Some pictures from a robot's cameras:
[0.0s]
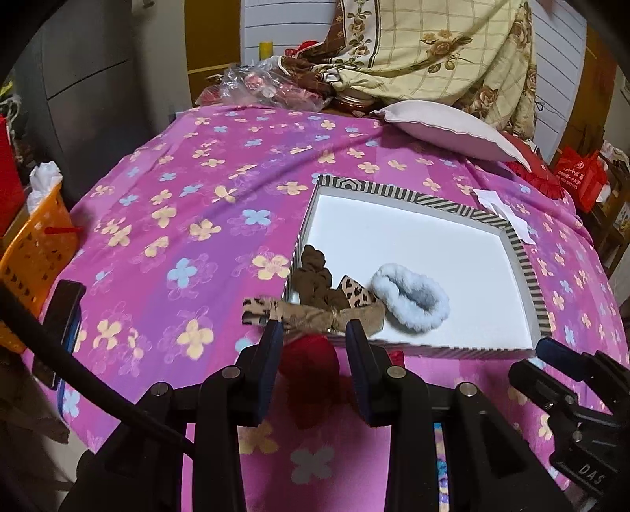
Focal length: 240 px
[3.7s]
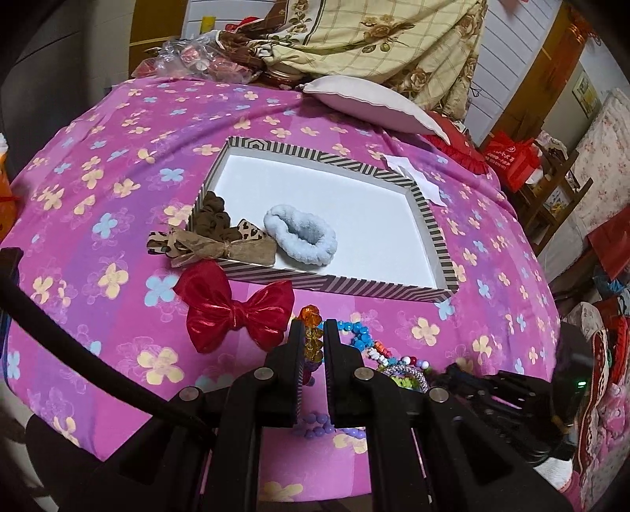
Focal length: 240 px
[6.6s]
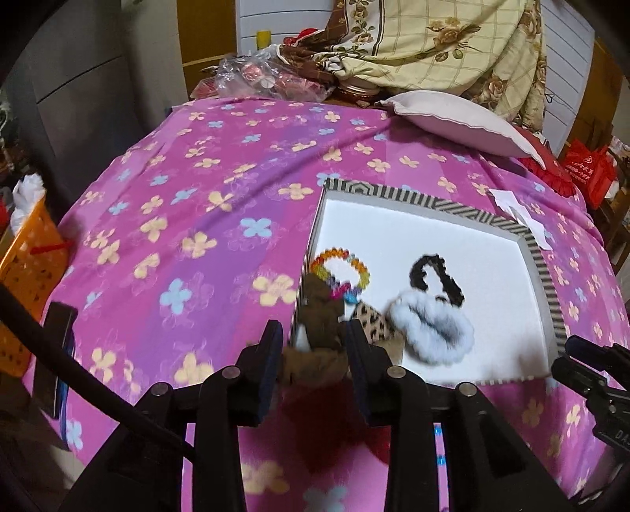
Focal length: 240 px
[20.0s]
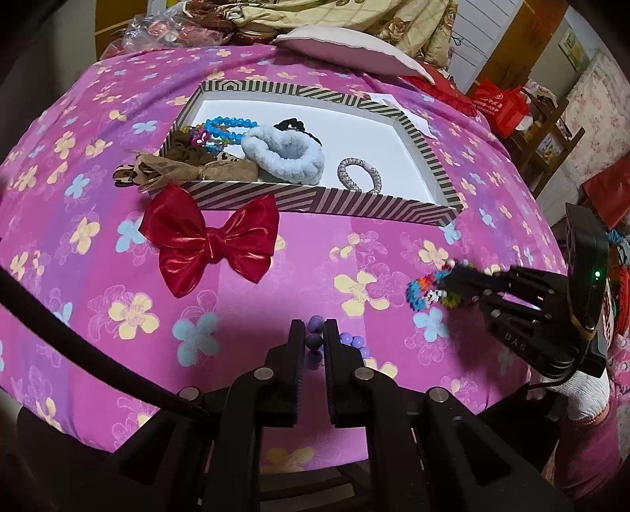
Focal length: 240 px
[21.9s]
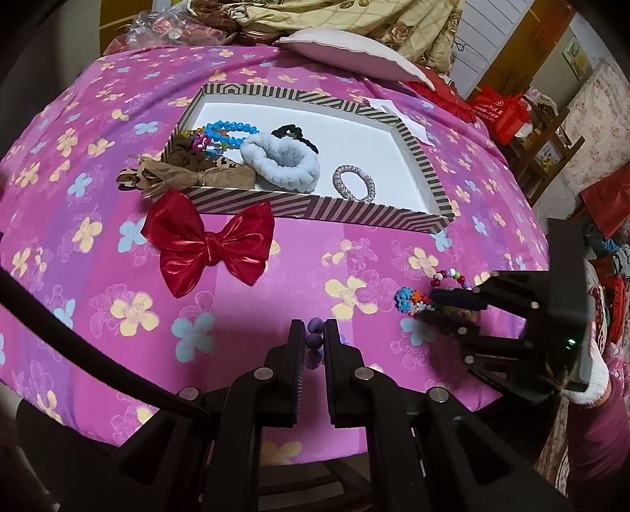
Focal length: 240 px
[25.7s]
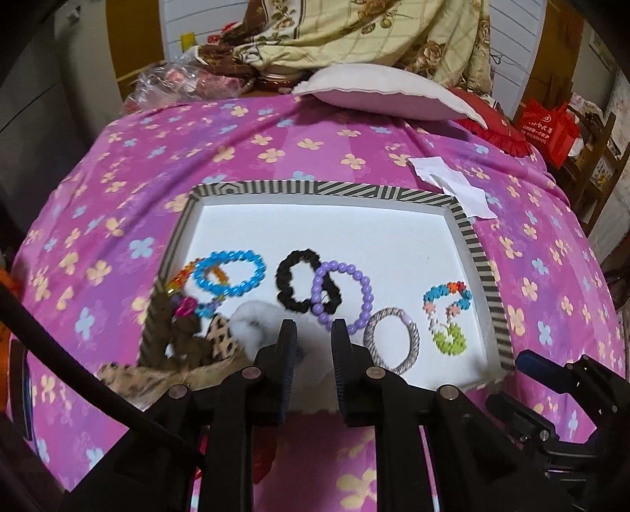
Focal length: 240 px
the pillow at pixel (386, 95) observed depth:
14 inches
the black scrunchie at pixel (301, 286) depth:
9 inches
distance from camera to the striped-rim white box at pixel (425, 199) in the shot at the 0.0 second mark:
13 inches
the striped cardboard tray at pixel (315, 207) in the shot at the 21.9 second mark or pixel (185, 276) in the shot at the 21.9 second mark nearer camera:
pixel (185, 276) in the shot at the 21.9 second mark
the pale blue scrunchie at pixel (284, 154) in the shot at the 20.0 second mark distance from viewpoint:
8 inches
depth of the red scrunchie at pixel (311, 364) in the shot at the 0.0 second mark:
7 inches
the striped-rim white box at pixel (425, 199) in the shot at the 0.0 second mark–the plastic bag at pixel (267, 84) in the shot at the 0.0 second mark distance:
31 inches
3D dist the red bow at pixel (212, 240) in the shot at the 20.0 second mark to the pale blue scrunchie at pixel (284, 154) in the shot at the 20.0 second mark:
4 inches
